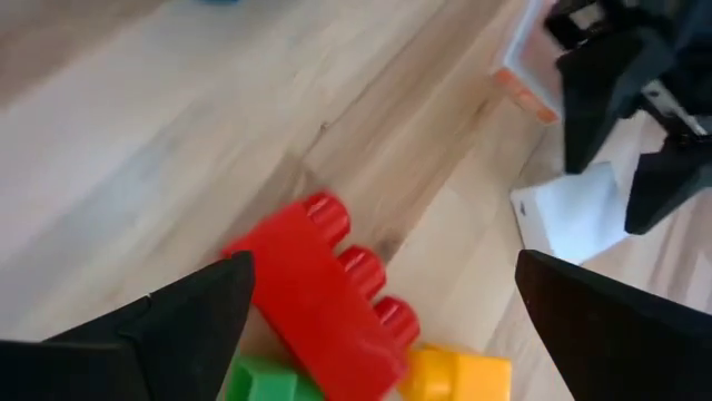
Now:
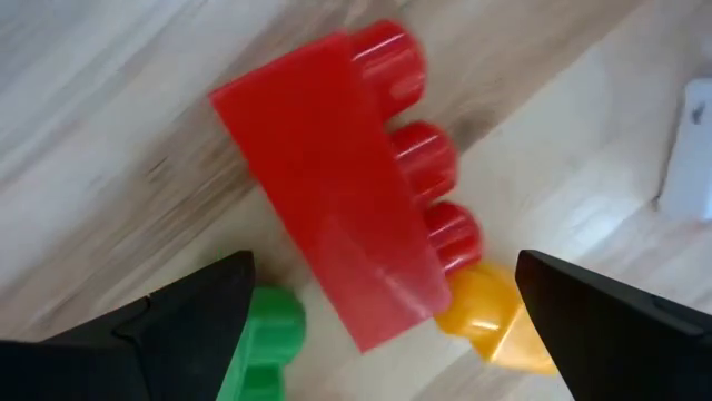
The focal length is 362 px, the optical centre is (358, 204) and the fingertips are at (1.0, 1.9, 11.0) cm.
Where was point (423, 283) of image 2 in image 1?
[384, 355]
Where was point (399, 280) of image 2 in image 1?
[367, 355]
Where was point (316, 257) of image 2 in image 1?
[302, 349]
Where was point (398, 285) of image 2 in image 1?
[367, 360]
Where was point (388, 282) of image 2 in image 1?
[360, 358]
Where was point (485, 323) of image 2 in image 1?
[439, 387]
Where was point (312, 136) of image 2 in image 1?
[291, 261]
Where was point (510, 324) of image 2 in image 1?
[457, 386]
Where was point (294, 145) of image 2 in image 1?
[281, 269]
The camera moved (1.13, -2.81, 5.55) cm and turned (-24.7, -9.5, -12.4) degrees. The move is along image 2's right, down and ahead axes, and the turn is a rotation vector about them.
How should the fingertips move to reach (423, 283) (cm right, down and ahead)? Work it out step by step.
In image 1: (384, 355)
Lens distortion: small
Without the rotation = (384, 355) rotated by (24.7, 9.5, 12.4) degrees = (426, 201)
Parallax in y = 201 - 283 = -82 px
Pixels from centre = 201 - 204 = -3 px
Depth = (focal length * move down - pixels from centre * move ahead) / parallax = (362 * (-2.81) - (-3) * 5.55) / (-82) = (-1017.22 - (-16.65)) / (-82) = -1000.57 / (-82) = 12.2 cm
Right of the camera = (x - centre x) * depth / focal length = (423 - 358) * 12.2 / 362 = 2.2 cm
Down from the camera = (y - centre y) * depth / focal length = (283 - 204) * 12.2 / 362 = 2.7 cm
Offset = (right, down, depth) - fingertips = (2.2, 2.7, 12.2) - (1.0, 1.9, 11.0) = (1.2, 0.8, 1.2) cm
If I closed now, would that point be between the fingertips? maybe
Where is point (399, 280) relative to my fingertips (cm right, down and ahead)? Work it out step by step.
In image 1: (367, 355)
Lens distortion: small
Without the rotation = (367, 355) rotated by (24.7, 9.5, 12.4) degrees = (411, 197)
Parallax in y = 197 - 280 = -83 px
Pixels from centre = 197 - 204 = -7 px
Depth = (focal length * move down - pixels from centre * move ahead) / parallax = (362 * (-2.81) - (-7) * 5.55) / (-83) = (-1017.22 - (-38.85)) / (-83) = -978.37 / (-83) = 11.8 cm
Right of the camera = (x - centre x) * depth / focal length = (399 - 358) * 11.8 / 362 = 1.3 cm
Down from the camera = (y - centre y) * depth / focal length = (280 - 204) * 11.8 / 362 = 2.5 cm
Offset = (right, down, depth) - fingertips = (1.3, 2.5, 11.8) - (1.0, 1.9, 11.0) = (0.3, 0.6, 0.8) cm
If I closed now, would that point be between the fingertips? maybe
